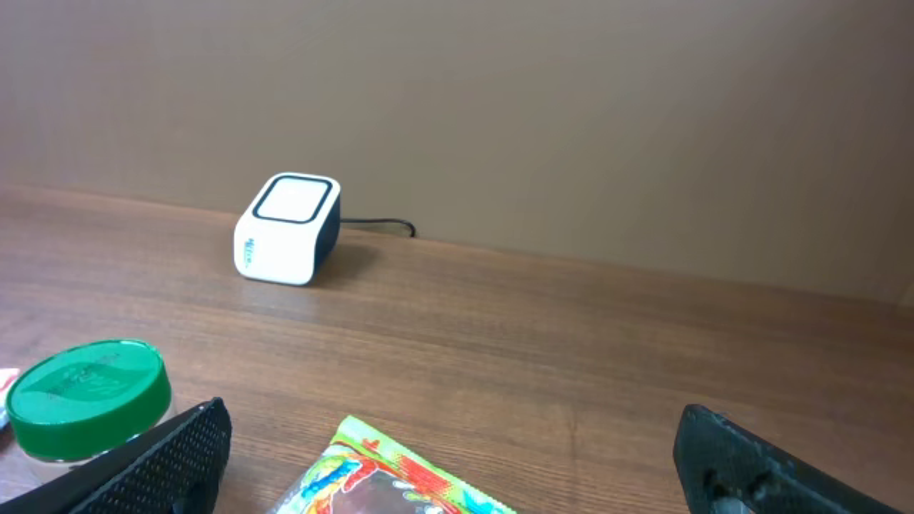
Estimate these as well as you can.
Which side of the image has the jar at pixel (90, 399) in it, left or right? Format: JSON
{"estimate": "left"}
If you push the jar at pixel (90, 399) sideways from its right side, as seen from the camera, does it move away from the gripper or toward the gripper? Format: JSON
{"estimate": "away from the gripper"}
